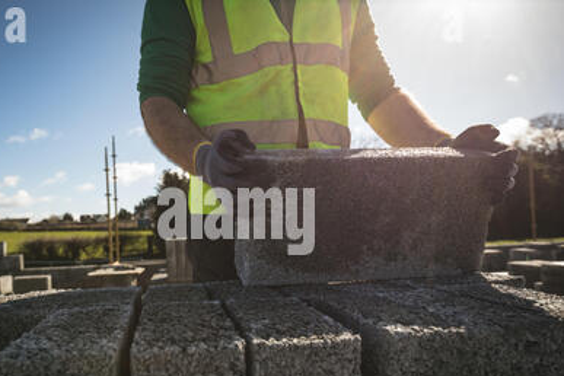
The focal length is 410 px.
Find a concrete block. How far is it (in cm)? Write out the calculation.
Pixel: (376, 216)
Edges: (236, 242), (487, 201)
Size in pixels = √((487 − 236)² + (242 − 201)²) = 254 px
True size ≈ 43.0 cm
Distance from the camera = focal length × true size ÷ size in pixels = 410 × 43.0 ÷ 254 = 69.4 cm
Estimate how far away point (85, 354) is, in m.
0.413
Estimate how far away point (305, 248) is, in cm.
69.2
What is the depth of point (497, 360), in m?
0.455
